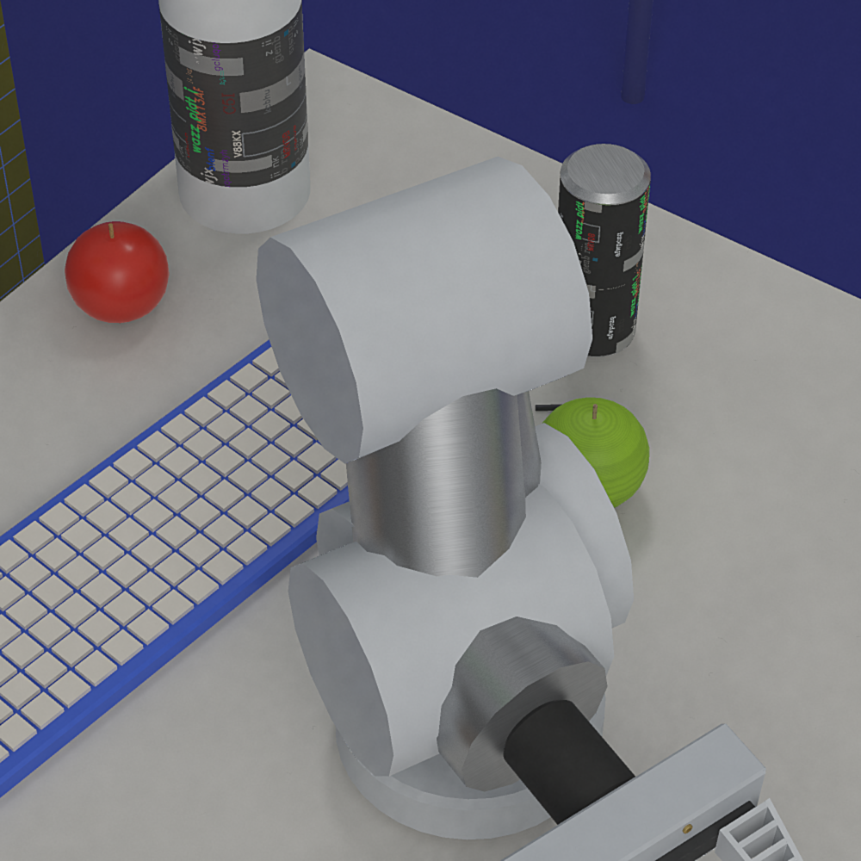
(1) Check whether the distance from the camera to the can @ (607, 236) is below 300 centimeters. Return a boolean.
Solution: True
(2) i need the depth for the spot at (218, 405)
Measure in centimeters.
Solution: 134
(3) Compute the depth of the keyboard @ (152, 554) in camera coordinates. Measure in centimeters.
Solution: 126
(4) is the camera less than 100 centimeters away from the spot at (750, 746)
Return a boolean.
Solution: False
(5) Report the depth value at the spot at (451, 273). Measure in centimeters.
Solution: 99
